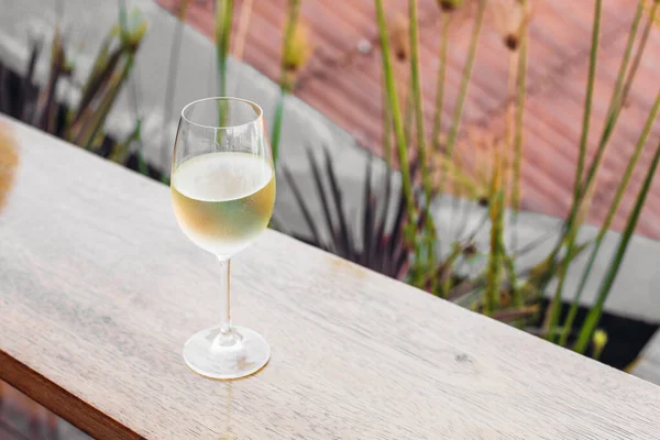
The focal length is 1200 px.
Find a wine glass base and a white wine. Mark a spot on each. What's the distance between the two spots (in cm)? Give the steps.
Wine glass base: at (227, 352), depth ≈ 96.5 cm
White wine: at (223, 199), depth ≈ 89.2 cm
Difference across the image ≈ 12.2 cm
Depth difference = 96.5 - 89.2 = 7.3 cm
Straight-line distance = sqrt(difference across the image^2 + depth difference^2) = sqrt(12.2^2 + 7.3^2) = 14.2 cm
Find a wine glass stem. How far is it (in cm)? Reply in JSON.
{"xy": [224, 295], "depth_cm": 95.2}
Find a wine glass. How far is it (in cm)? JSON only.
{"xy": [223, 215], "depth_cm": 89.2}
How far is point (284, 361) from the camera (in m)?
0.96
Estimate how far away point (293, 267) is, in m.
1.08
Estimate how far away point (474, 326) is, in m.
1.01
